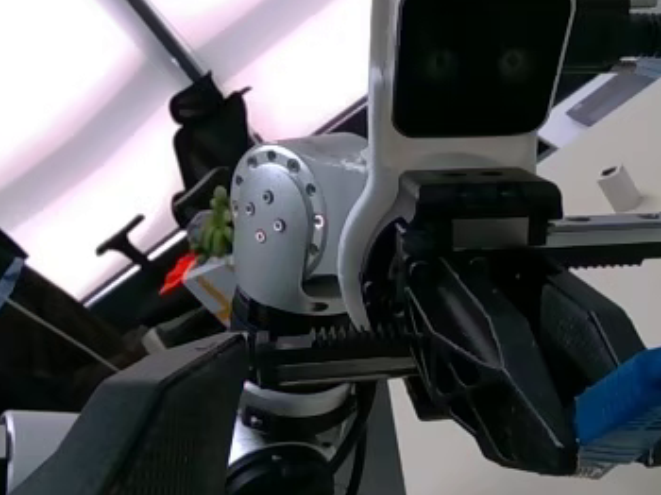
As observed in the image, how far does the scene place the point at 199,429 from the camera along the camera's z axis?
0.084 meters

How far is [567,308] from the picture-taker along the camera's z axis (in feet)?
0.493

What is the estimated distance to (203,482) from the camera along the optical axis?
8.4cm

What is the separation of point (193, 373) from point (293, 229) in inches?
7.92

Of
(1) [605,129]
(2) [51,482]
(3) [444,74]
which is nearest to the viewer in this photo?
(2) [51,482]

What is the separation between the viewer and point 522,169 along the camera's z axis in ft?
0.625

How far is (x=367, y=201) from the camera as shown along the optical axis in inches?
7.64

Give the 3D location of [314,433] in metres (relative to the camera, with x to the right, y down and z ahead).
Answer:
(-0.007, 0.087, 0.349)

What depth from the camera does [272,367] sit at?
20.2 cm

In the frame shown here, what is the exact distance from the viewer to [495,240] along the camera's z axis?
0.176 m

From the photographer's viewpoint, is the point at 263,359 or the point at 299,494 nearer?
the point at 263,359

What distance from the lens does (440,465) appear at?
487mm

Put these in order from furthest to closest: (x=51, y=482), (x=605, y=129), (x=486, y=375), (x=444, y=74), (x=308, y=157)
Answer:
(x=605, y=129)
(x=308, y=157)
(x=444, y=74)
(x=486, y=375)
(x=51, y=482)

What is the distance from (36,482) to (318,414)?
0.285 metres

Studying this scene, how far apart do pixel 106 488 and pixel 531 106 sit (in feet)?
0.474

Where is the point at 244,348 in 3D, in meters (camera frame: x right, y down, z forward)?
(-0.011, 0.014, 0.104)

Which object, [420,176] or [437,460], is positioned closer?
[420,176]

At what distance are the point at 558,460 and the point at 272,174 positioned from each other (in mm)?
203

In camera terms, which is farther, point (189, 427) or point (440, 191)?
point (440, 191)

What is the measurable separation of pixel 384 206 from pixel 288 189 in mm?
97

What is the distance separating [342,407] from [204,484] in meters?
0.270

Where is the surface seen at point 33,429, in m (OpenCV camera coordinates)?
(-0.136, 0.085, 0.361)

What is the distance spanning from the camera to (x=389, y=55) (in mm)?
170
